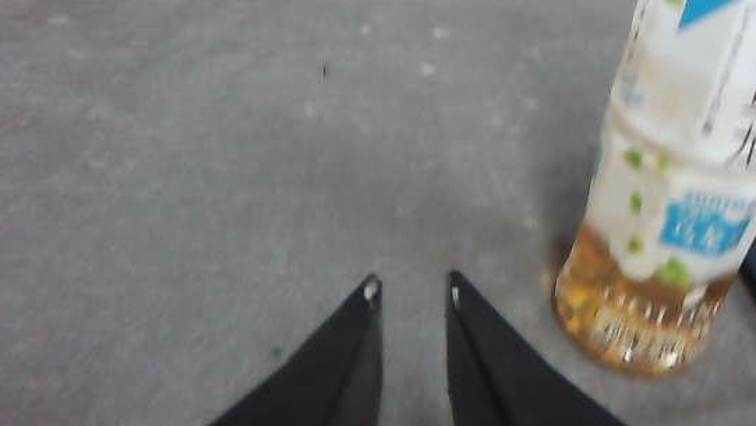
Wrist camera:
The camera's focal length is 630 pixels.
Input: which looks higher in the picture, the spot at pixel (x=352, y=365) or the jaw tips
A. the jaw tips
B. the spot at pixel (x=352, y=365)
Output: A
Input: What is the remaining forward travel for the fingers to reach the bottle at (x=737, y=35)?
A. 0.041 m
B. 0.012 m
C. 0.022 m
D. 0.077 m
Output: D
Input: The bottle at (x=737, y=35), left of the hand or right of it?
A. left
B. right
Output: B
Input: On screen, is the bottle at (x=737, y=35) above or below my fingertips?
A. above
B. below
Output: A
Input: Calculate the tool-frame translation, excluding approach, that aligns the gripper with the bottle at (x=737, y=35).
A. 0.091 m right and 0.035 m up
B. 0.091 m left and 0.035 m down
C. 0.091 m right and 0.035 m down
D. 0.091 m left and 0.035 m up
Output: A
